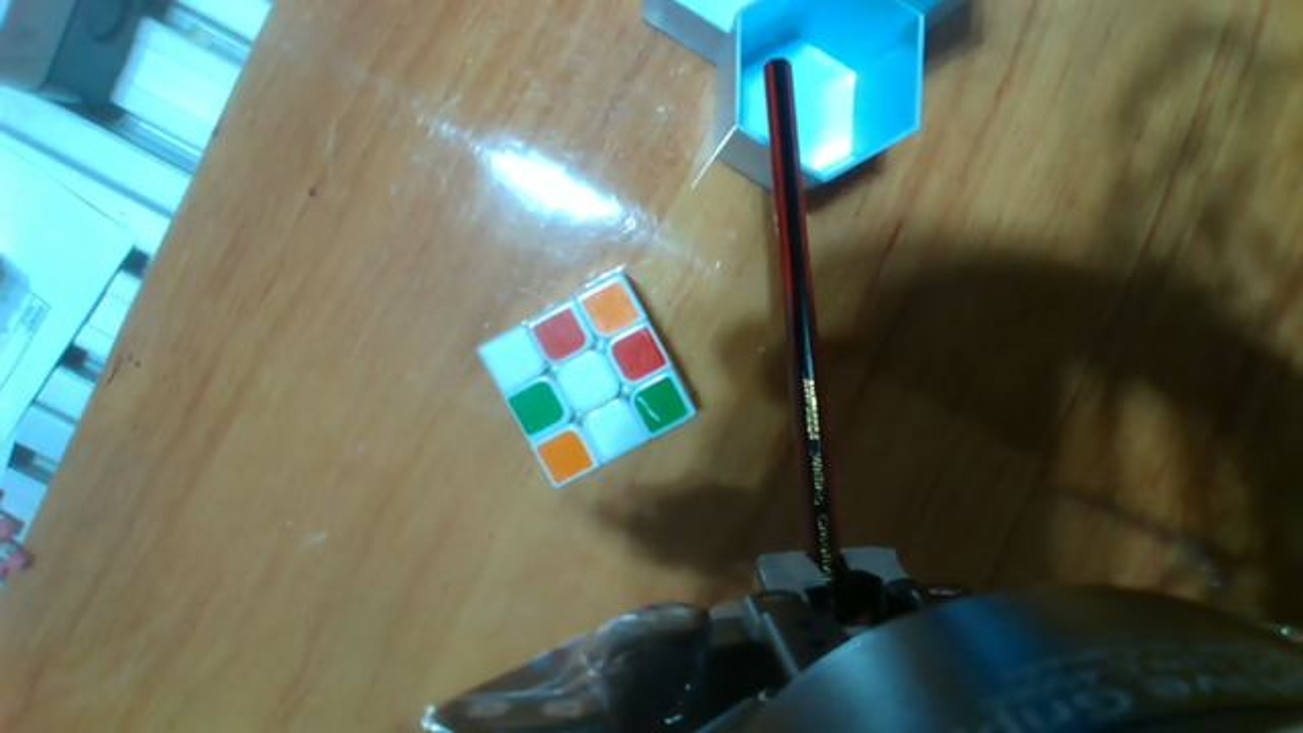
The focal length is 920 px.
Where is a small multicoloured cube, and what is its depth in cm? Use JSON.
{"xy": [581, 369], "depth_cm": 30.6}
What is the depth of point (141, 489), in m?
0.362
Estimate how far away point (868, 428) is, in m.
0.369
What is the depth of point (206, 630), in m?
0.369
